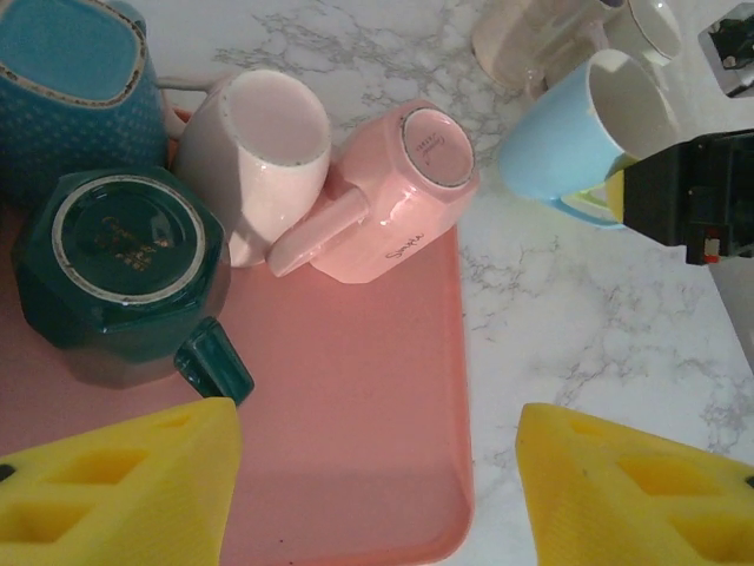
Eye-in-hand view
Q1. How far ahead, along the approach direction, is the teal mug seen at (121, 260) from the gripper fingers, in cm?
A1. ~7 cm

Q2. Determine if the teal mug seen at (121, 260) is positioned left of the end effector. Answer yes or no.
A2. Yes

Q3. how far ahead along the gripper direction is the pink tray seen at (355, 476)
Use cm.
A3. ~12 cm

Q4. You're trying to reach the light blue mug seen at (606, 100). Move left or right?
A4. Right

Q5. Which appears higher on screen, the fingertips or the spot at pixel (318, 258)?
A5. The spot at pixel (318, 258)

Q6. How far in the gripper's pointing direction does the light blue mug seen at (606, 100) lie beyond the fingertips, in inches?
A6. ~12 in

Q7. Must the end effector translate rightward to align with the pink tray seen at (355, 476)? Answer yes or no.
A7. No

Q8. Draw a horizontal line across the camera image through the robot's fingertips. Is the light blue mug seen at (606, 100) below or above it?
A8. Above

